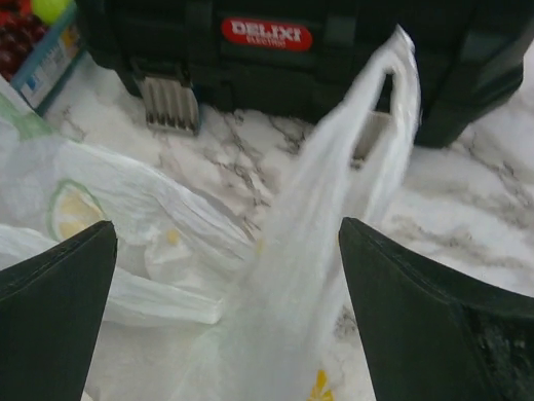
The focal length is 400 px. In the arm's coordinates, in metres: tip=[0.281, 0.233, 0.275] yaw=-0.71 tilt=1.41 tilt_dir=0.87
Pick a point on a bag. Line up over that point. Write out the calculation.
Bag: pixel (216, 329)
Where the gripper would land: (254, 337)
Gap right in the picture ≈ -0.020 m
Gap up in the picture ≈ -0.012 m
Picture right, in the arm's axes = (cos(yaw), sin(yaw)) = (cos(-0.71), sin(-0.71)) = (0.758, -0.652)
Picture up, in the arm's axes = (-sin(yaw), cos(yaw)) = (0.652, 0.758)
Move = gap right · picture right + gap up · picture up = -0.020 · (0.758, -0.652) + (-0.012) · (0.652, 0.758) = (-0.023, 0.004) m
New position = tip + move = (0.281, 0.233) + (-0.023, 0.004) = (0.258, 0.237) m
Distance to move = √((-0.023)² + 0.004²) = 0.023 m
Lined up before moving (within 0.02 m)? 0.023 ≥ 0.02, so no
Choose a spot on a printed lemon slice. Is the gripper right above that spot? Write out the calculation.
Printed lemon slice: pixel (74, 209)
Where the gripper would land: (254, 337)
Gap right in the picture ≈ -0.115 m
Gap up in the picture ≈ 0.062 m
Picture right, in the arm's axes = (cos(yaw), sin(yaw)) = (cos(-0.71), sin(-0.71)) = (0.758, -0.652)
Picture up, in the arm's axes = (-sin(yaw), cos(yaw)) = (0.652, 0.758)
Move = gap right · picture right + gap up · picture up = -0.115 · (0.758, -0.652) + 0.062 · (0.652, 0.758) = (-0.047, 0.122) m
New position = tip + move = (0.281, 0.233) + (-0.047, 0.122) = (0.234, 0.355) m
Distance to move = √((-0.047)² + 0.122²) = 0.131 m
Lined up (within 0.02 m)? 0.131 ≥ 0.02, so no
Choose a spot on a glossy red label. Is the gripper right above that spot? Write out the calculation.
Glossy red label: pixel (282, 36)
Where the gripper would land: (254, 337)
Gap right in the picture ≈ 0.036 m
Gap up in the picture ≈ 0.216 m
Picture right, in the arm's axes = (cos(yaw), sin(yaw)) = (cos(-0.71), sin(-0.71)) = (0.758, -0.652)
Picture up, in the arm's axes = (-sin(yaw), cos(yaw)) = (0.652, 0.758)
Move = gap right · picture right + gap up · picture up = 0.036 · (0.758, -0.652) + 0.216 · (0.652, 0.758) = (0.168, 0.140) m
New position = tip + move = (0.281, 0.233) + (0.168, 0.140) = (0.449, 0.373) m
Distance to move = √(0.168² + 0.140²) = 0.219 m
Lined up (within 0.02 m)? 0.219 ≥ 0.02, so no
